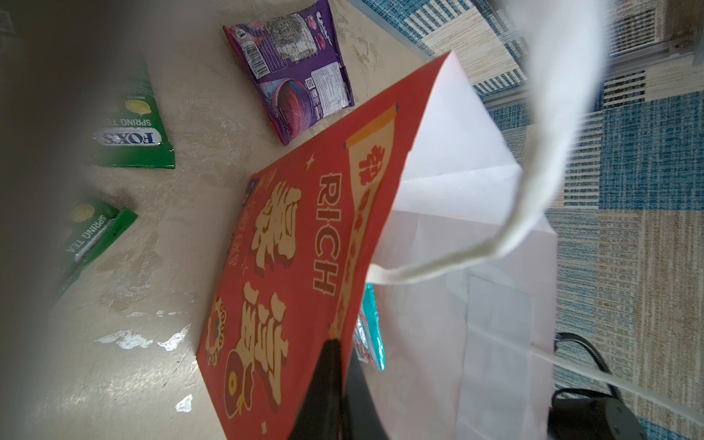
Prompt: Starting at the green pouch located at 130,142 in the picture, which horizontal direction leads toward the purple pouch located at 287,49, right or left?
Response: right

Prompt: Looking at this photo, which side of the purple pouch located at 287,49 holds the green pouch located at 130,142, left or right?
Response: left

